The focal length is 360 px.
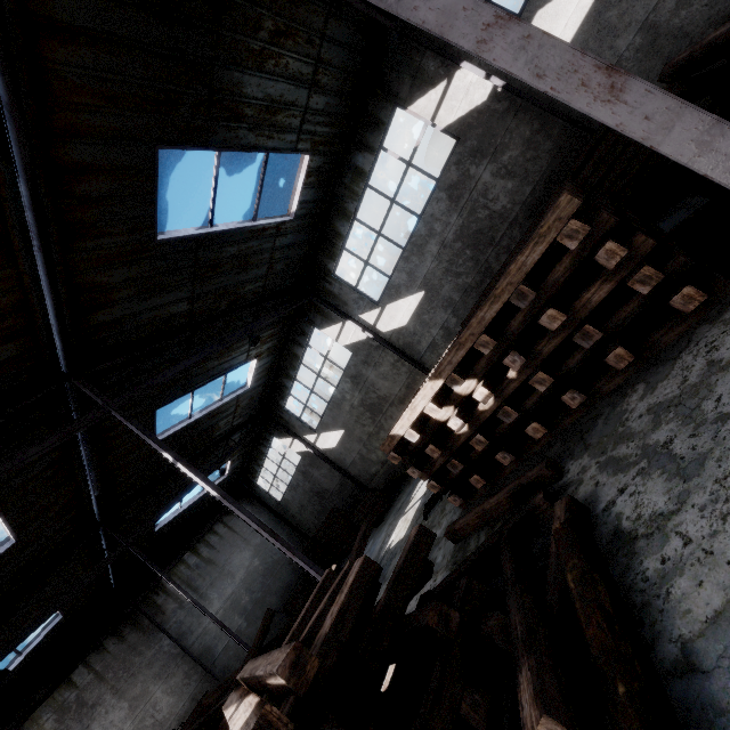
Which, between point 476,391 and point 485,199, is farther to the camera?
point 485,199

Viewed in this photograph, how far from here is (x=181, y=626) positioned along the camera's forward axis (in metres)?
18.3

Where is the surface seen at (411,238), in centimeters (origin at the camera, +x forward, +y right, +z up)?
(1141, 144, 394)

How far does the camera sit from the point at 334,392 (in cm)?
1628

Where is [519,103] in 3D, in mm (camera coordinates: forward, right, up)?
(8695, 3682, 6236)

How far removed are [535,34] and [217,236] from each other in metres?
8.58

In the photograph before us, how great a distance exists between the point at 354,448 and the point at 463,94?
13885mm

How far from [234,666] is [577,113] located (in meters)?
25.4

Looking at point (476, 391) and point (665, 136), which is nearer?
point (665, 136)

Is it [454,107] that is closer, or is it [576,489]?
[576,489]

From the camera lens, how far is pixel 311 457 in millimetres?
19281

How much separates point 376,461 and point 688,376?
14.4 metres

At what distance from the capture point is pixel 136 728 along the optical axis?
15.5 m

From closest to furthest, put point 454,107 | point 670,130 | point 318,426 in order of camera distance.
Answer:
point 670,130
point 454,107
point 318,426

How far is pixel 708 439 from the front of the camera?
2947 millimetres

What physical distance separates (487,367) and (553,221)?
86.4 inches

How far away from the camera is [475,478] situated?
6.34 metres

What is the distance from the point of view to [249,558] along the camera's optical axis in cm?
2152

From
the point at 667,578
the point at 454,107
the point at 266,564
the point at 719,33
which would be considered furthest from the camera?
the point at 266,564

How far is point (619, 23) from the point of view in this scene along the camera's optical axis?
7.41m

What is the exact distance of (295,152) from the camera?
375 inches

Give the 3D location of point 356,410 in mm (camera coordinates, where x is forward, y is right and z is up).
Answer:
(16078, -377, -1985)

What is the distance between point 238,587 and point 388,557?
1434 centimetres
